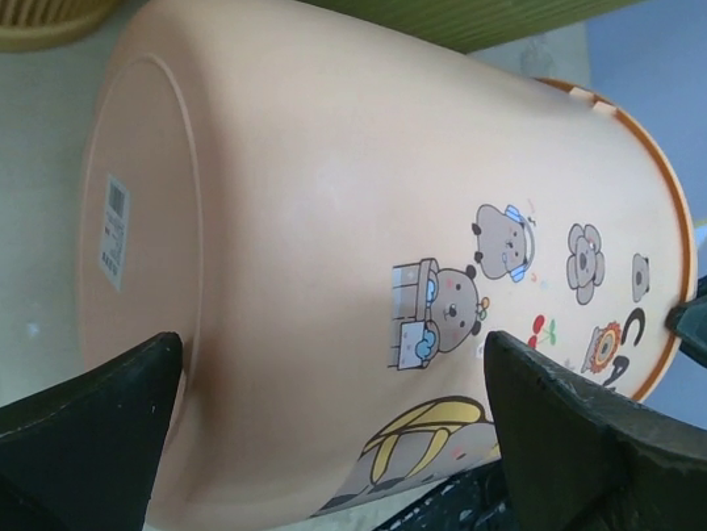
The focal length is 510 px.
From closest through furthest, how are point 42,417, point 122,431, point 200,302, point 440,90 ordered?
point 42,417
point 122,431
point 200,302
point 440,90

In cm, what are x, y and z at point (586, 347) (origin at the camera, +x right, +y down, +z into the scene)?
(9.4, 3.3, 20.4)

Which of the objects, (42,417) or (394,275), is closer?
(42,417)

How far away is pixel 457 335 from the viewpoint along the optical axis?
0.517 ft

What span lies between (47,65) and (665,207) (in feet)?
1.07

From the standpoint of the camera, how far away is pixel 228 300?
0.12 m

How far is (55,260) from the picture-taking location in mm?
279

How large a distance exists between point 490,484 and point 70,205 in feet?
1.49

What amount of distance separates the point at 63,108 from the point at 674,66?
70.7 centimetres

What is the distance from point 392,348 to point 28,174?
0.23 meters

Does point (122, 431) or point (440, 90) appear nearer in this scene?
point (122, 431)

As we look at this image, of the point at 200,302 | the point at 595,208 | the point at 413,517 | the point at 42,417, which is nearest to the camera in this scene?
the point at 42,417

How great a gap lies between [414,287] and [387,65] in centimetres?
7.0

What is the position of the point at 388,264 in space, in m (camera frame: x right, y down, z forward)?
(0.010, 0.000, 0.141)

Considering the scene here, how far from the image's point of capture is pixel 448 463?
0.613ft

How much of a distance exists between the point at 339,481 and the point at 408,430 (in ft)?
0.09

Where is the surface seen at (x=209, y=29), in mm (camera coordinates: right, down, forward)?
(-38, -62, 134)

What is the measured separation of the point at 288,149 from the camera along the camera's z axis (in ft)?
0.42

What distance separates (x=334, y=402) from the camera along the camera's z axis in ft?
0.46

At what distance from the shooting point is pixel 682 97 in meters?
0.65

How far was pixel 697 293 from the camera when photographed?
254 millimetres

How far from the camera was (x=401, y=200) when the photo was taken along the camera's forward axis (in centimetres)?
14.4

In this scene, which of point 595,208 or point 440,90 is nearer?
point 440,90
